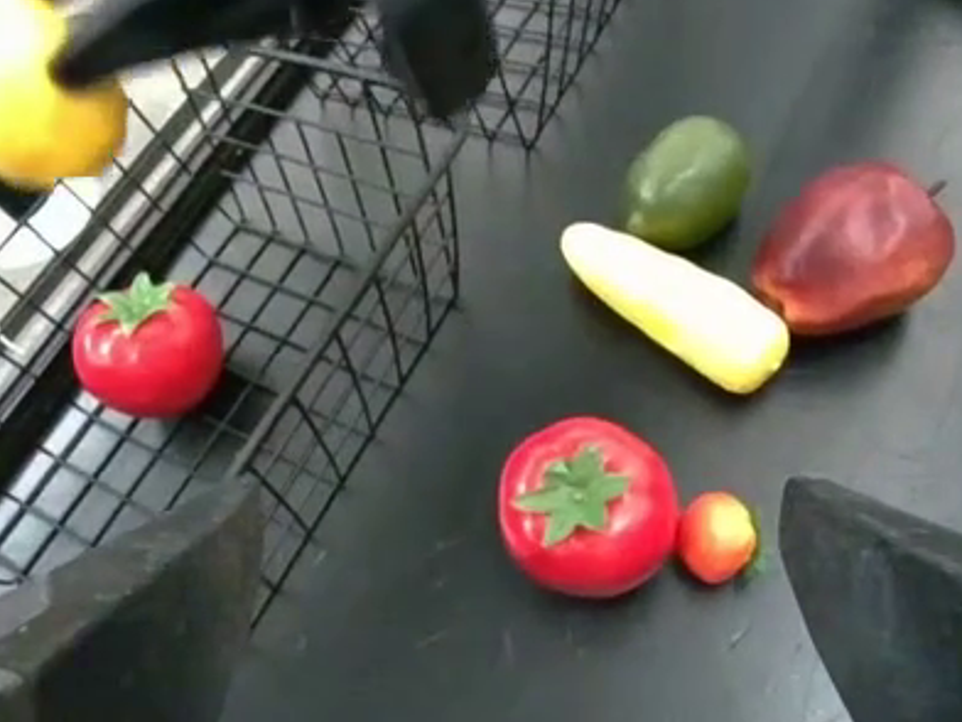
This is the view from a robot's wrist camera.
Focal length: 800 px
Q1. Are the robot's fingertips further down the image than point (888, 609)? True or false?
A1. False.

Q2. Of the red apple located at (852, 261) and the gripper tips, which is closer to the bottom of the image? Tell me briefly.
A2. The gripper tips are nearer the bottom of the image than the red apple located at (852, 261).

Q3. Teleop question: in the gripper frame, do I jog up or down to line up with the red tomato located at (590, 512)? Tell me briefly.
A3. Go down.

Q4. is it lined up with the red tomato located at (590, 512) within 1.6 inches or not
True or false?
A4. False.

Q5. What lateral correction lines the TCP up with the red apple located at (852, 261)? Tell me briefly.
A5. 6.0 inches to the right, roughly.

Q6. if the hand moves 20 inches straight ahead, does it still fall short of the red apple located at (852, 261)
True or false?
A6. False.

